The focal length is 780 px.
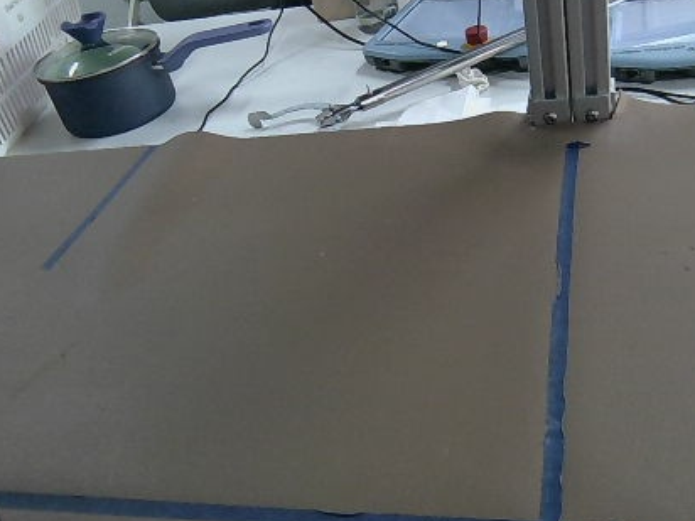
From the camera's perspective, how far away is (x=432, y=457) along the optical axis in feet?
1.277

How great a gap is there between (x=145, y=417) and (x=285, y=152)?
1.011ft

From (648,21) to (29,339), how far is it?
78.8 centimetres

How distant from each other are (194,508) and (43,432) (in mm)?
129

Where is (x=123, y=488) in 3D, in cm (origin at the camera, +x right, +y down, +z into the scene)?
(-11.8, 12.1, 42.5)

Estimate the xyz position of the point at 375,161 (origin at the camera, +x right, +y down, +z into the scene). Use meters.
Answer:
(0.024, -0.083, 0.654)

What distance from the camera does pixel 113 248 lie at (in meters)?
0.635

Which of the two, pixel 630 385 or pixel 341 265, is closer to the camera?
pixel 630 385

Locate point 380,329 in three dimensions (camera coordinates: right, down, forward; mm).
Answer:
(20, 43, 479)

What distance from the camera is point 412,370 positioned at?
1.454ft

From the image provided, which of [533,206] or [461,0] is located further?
[461,0]

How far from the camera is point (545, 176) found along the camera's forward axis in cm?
57.4

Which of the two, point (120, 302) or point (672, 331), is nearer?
point (672, 331)

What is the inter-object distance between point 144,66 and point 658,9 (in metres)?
0.681

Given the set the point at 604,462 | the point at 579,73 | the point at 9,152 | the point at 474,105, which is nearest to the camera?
the point at 604,462

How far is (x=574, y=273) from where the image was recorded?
47.7 centimetres

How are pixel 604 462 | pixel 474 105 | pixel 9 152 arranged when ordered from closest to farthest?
pixel 604 462
pixel 474 105
pixel 9 152

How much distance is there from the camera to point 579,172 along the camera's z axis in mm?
567

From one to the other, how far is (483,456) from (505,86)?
2.155 ft

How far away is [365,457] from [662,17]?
2.551 ft

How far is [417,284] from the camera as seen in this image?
1.664ft

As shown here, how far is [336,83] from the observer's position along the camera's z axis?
1.075 metres

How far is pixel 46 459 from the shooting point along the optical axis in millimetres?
458
